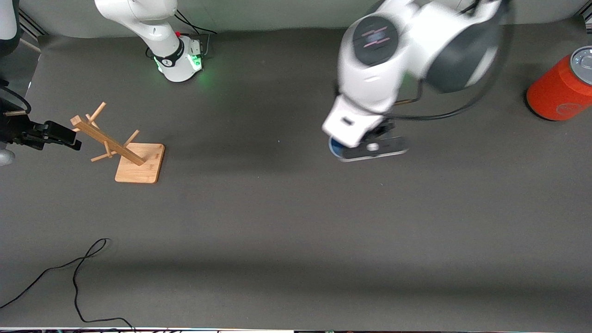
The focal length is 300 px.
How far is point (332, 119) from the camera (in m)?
0.515
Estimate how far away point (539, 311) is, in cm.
91.3
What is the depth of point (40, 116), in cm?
124.5
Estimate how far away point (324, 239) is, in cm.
101.9
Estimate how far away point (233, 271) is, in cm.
99.5
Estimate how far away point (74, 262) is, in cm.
102.0
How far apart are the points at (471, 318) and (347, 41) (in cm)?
93.9
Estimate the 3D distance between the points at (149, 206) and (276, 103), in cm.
61.1
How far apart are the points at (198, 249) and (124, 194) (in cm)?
35.8
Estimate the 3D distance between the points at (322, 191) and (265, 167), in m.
0.227
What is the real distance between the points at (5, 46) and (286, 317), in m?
0.908
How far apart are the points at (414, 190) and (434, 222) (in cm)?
12.6
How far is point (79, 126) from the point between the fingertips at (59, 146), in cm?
18.1
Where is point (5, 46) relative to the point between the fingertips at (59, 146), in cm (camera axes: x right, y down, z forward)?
10.3, -13.2, -23.3
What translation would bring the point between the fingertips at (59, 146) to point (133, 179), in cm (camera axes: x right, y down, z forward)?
-6.2, 9.4, 42.7
